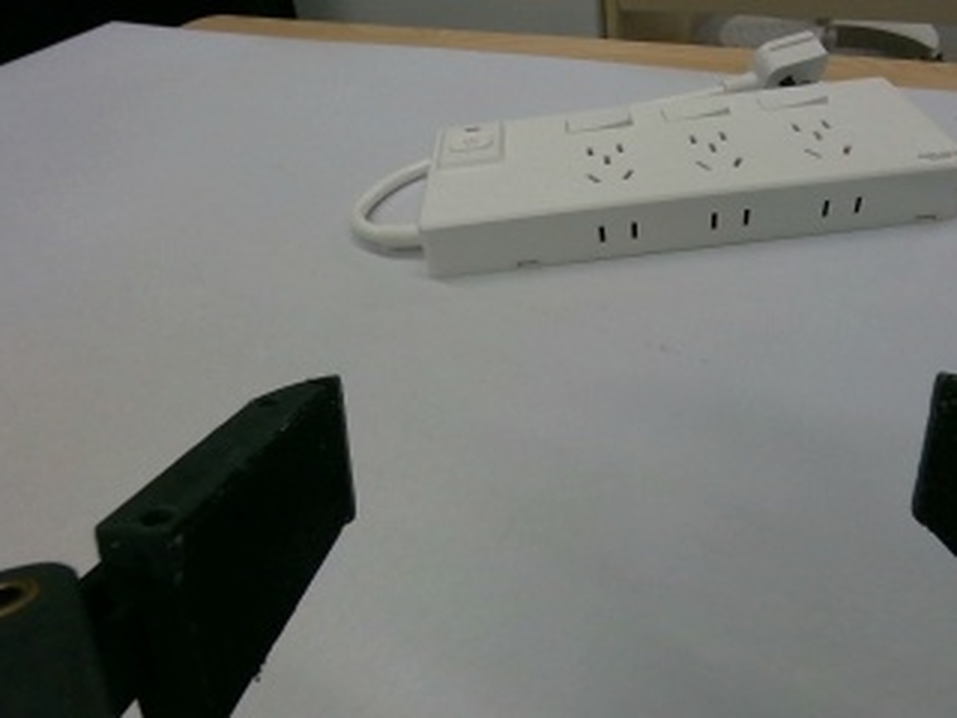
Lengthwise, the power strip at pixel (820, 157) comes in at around 0.211m.
